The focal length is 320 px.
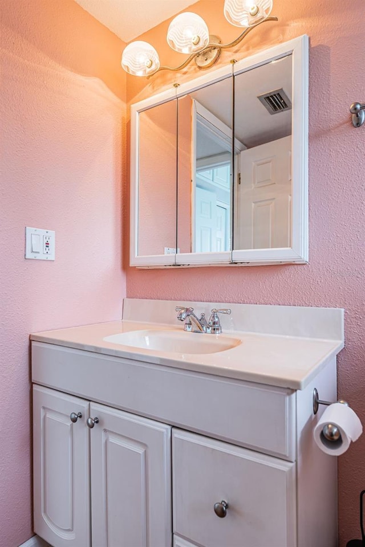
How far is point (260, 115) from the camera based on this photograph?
1.16 metres

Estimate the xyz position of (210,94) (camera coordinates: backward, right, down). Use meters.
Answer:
(-1.29, 0.11, -0.72)

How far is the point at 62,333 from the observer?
1168 millimetres

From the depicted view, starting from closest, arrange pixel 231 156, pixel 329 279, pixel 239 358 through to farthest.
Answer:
pixel 239 358, pixel 329 279, pixel 231 156

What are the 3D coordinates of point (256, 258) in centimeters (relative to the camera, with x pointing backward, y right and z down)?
(-113, 26, -5)

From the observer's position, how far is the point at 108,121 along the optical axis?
148cm

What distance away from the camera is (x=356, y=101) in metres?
0.99

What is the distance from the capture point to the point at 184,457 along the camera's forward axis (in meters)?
0.79

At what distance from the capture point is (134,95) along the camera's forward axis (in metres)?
1.55

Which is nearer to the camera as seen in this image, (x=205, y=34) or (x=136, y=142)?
(x=205, y=34)

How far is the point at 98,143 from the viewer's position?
1.43 metres

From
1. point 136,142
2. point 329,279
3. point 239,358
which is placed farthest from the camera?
point 136,142

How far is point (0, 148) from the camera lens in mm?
1080

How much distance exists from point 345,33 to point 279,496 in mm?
1299

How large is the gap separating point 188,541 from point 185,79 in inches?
63.1

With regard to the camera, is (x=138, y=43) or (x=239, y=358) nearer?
(x=239, y=358)

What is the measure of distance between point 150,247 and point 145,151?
45cm

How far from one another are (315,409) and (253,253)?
549mm

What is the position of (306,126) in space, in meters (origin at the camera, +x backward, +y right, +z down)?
(-1.06, 0.41, -0.49)

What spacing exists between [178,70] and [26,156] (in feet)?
2.44

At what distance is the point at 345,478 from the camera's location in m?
0.99

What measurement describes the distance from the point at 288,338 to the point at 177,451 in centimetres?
50

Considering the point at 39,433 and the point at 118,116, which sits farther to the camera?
the point at 118,116
